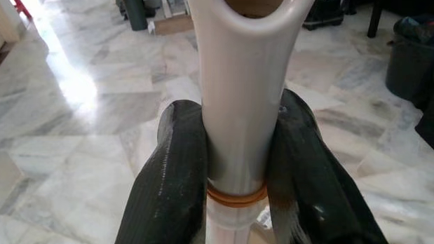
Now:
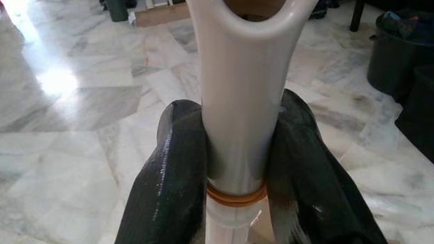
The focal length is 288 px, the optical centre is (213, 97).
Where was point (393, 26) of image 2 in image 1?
[412, 32]
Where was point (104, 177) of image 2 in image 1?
[126, 178]
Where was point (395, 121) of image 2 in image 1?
[416, 127]
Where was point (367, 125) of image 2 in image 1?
[386, 131]
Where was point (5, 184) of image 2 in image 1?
[35, 183]
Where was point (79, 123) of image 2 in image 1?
[102, 127]
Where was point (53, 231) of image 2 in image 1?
[79, 229]
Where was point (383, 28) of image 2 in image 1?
[401, 33]
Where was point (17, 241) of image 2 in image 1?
[46, 237]
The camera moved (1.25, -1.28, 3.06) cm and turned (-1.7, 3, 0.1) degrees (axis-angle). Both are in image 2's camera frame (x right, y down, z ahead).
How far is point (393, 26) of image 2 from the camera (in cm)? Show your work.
Same point in image 1: (412, 32)
Lens distortion: small
Without the rotation = (412, 32) rotated by (1.7, -3, -0.1) degrees = (392, 25)
Disparity in x = 392 - 393 = -1 px, too small to triangulate
Depth by eye: about 114.5 cm
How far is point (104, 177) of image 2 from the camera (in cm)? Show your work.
Same point in image 1: (126, 178)
Lens distortion: small
Without the rotation = (126, 178) rotated by (1.7, -3, -0.1) degrees = (110, 170)
Disparity in y = 170 - 177 = -7 px, too small to triangulate
Depth by eye: about 102.4 cm
